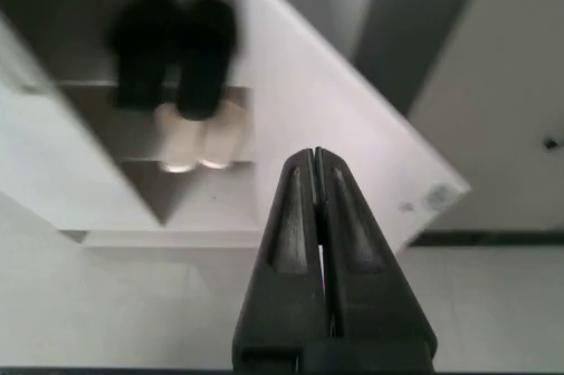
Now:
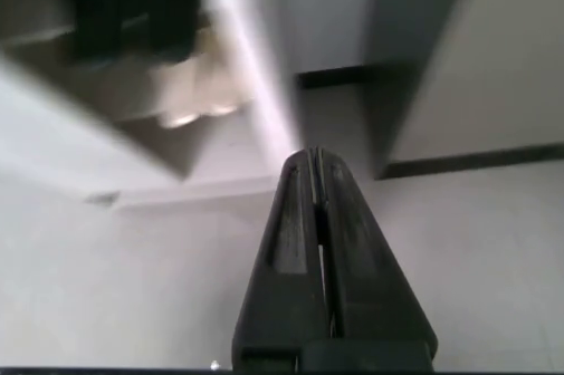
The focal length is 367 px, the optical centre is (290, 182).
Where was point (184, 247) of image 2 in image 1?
[148, 294]
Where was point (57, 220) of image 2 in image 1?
[18, 254]
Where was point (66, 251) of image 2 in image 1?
[21, 287]
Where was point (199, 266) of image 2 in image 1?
[159, 314]
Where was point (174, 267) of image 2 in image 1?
[134, 313]
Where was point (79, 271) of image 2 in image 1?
[31, 309]
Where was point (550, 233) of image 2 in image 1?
[483, 312]
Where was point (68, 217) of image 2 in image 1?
[31, 252]
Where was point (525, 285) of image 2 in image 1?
[461, 358]
